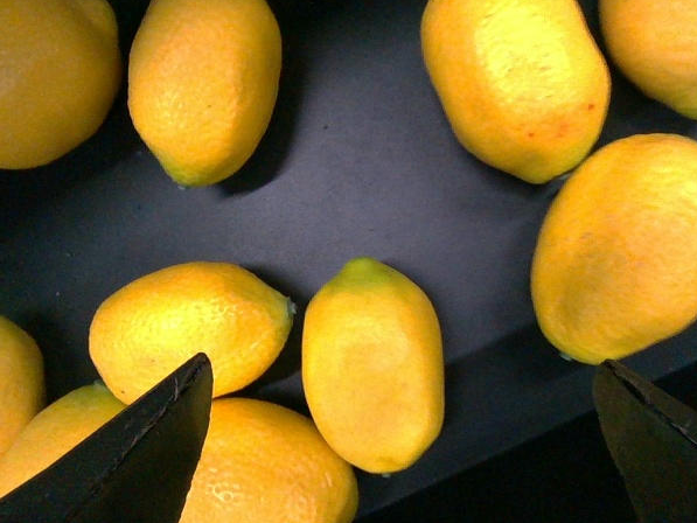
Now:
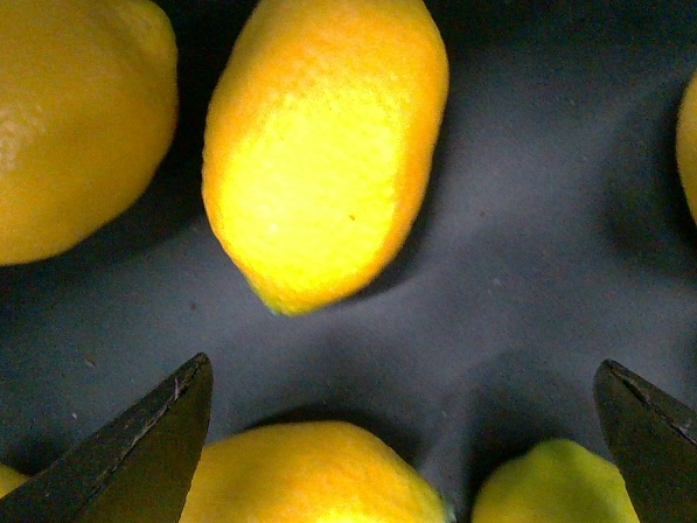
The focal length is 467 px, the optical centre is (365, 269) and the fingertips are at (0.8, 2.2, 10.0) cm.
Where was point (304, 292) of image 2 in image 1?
[188, 158]
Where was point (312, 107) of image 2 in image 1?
[180, 41]
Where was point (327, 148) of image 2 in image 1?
[190, 64]
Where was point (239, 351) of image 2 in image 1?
[170, 234]
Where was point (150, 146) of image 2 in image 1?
[100, 84]
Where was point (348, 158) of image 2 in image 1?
[203, 70]
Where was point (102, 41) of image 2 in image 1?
[65, 15]
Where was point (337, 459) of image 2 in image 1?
[215, 270]
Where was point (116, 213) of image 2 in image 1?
[82, 136]
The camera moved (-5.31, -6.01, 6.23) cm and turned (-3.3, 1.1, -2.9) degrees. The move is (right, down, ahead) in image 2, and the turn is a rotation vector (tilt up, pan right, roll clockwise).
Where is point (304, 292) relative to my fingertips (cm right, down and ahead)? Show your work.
Same point in image 1: (188, 158)
Lens distortion: small
Without the rotation = (188, 158) rotated by (3.3, -1.1, 2.9) degrees = (181, 119)
Shift in y = 119 - 292 = -173 px
Pixels from centre = 119 - 269 = -150 px
Depth = (focal length × move down - pixels from centre × move ahead) / shift = (467 × (-6.01) - (-150) × 6.23) / (-173) = (-2806.67 - (-934.5)) / (-173) = -1872.17 / (-173) = 10.8 cm
Right of the camera = (x - centre x) × depth / focal length = (304 - 365) × 10.8 / 467 = -1.4 cm
Down from the camera = (y - centre y) × depth / focal length = (292 - 269) × 10.8 / 467 = 0.5 cm
From the fingertips = (right, down, depth) - fingertips = (-1.4, 0.5, 10.8) - (0.8, 2.2, 10.0) = (-2.2, -1.7, 0.8) cm
Would the fingertips close on that exact spot? no
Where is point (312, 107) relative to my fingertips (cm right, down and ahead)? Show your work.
Same point in image 1: (180, 41)
Lens distortion: small
Without the rotation = (180, 41) rotated by (3.3, -1.1, 2.9) degrees = (177, -5)
Shift in x = 177 - 312 = -135 px
Pixels from centre = 177 - 365 = -188 px
Depth = (focal length × move right - pixels from centre × move ahead) / shift = (467 × (-5.31) - (-188) × 6.23) / (-135) = (-2479.77 - (-1171.24)) / (-135) = -1308.53 / (-135) = 9.7 cm
Right of the camera = (x - centre x) × depth / focal length = (312 - 365) × 9.7 / 467 = -1.1 cm
Down from the camera = (y - centre y) × depth / focal length = (107 - 269) × 9.7 / 467 = -3.4 cm
From the fingertips = (right, down, depth) - fingertips = (-1.1, -3.4, 9.7) - (0.8, 2.2, 10.0) = (-1.9, -5.6, -0.3) cm
Would the fingertips close on that exact spot? no
